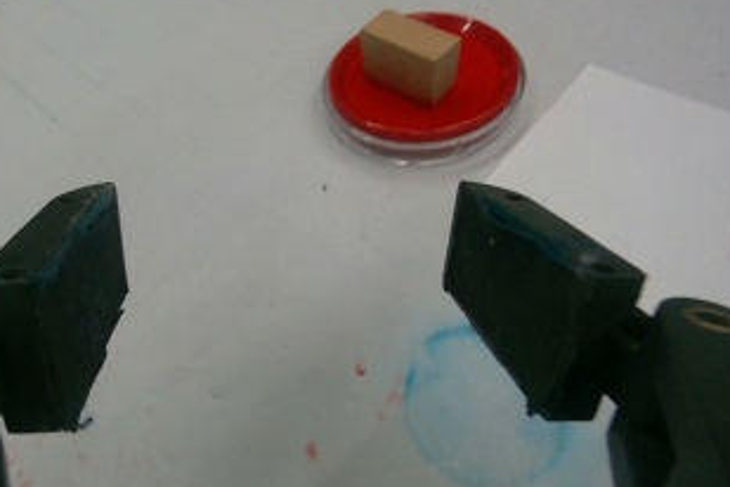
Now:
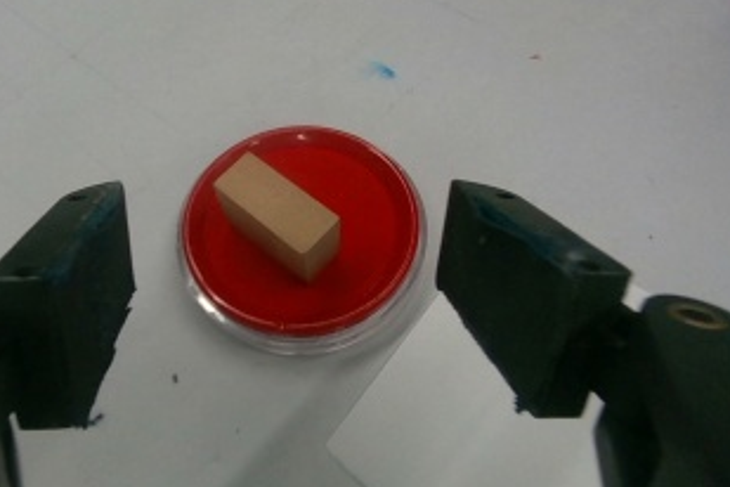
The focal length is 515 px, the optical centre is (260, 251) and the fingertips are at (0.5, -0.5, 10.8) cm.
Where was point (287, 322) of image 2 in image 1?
[416, 129]
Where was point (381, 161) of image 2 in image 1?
[485, 28]
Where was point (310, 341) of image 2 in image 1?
[435, 145]
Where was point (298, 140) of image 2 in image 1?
[418, 15]
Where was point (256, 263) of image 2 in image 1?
[387, 97]
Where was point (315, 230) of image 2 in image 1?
[443, 44]
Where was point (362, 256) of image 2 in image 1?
[473, 88]
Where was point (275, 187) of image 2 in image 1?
[409, 23]
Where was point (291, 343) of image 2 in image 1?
[419, 150]
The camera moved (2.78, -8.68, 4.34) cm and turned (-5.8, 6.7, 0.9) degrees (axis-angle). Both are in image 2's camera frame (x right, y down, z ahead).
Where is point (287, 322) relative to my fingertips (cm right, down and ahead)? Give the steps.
In image 1: (416, 129)
Lens distortion: small
With the camera's turn undone = (416, 129) rotated by (5.8, -6.7, -0.9) degrees = (353, 75)
Parallax in y = 75 - 322 = -247 px
Pixels from centre = 75 - 251 = -176 px
Depth = (focal length * move down - pixels from centre * move ahead) / parallax = (515 * (-8.68) - (-176) * 4.34) / (-247) = (-4470.2 - (-763.84)) / (-247) = -3706.36 / (-247) = 15.0 cm
Right of the camera = (x - centre x) * depth / focal length = (287 - 260) * 15.0 / 515 = 0.8 cm
Down from the camera = (y - centre y) * depth / focal length = (322 - 251) * 15.0 / 515 = 2.1 cm
Offset = (right, down, depth) - fingertips = (0.8, 2.1, 15.0) - (0.5, -0.5, 10.8) = (0.3, 2.6, 4.2) cm
Between the fingers? no
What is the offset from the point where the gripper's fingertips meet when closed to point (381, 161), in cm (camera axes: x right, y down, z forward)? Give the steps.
In image 1: (485, 28)
Lens distortion: small
With the camera's turn undone = (485, 28) rotated by (5.8, -6.7, -0.9) degrees = (422, -29)
Parallax in y = -29 - 161 = -190 px
Pixels from centre = -29 - 251 = -280 px
Depth = (focal length * move down - pixels from centre * move ahead) / parallax = (515 * (-8.68) - (-280) * 4.34) / (-190) = (-4470.2 - (-1215.2)) / (-190) = -3255 / (-190) = 17.1 cm
Right of the camera = (x - centre x) * depth / focal length = (381 - 260) * 17.1 / 515 = 4.0 cm
Down from the camera = (y - centre y) * depth / focal length = (161 - 251) * 17.1 / 515 = -3.0 cm
Offset = (right, down, depth) - fingertips = (4.0, -3.0, 17.1) - (0.5, -0.5, 10.8) = (3.5, -2.5, 6.3) cm
Between the fingers? no
